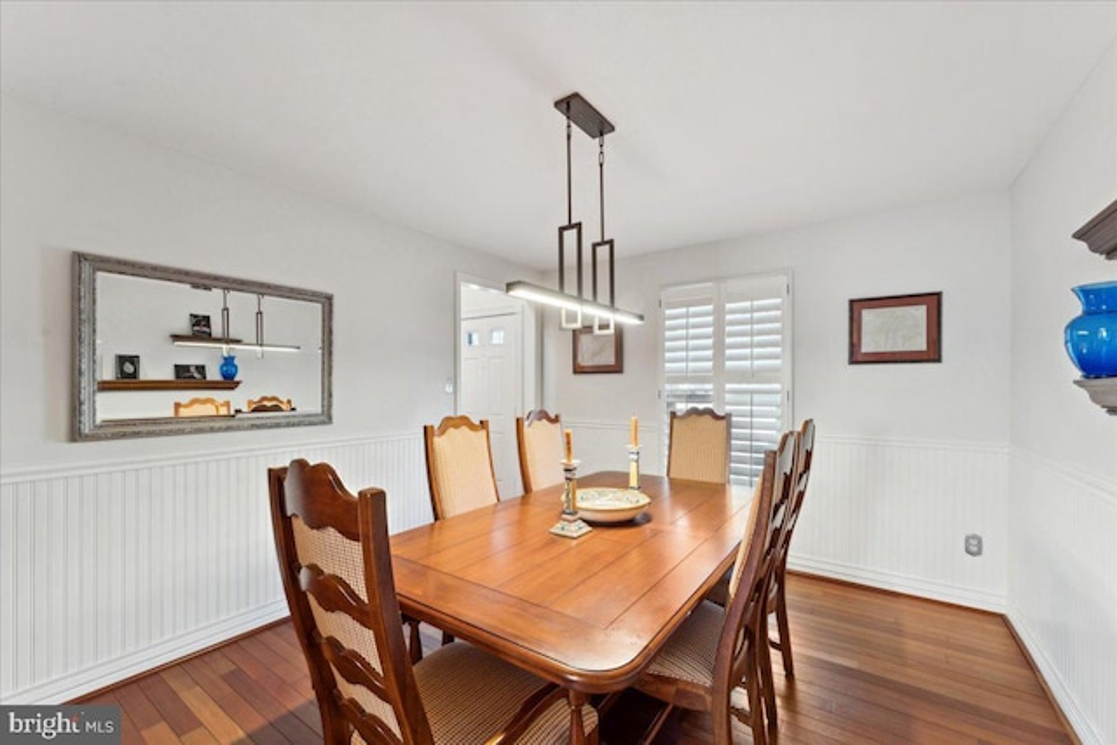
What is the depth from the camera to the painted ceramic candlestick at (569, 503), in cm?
185.7
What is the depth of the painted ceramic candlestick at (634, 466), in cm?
236.5
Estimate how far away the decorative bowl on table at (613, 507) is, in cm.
190.9
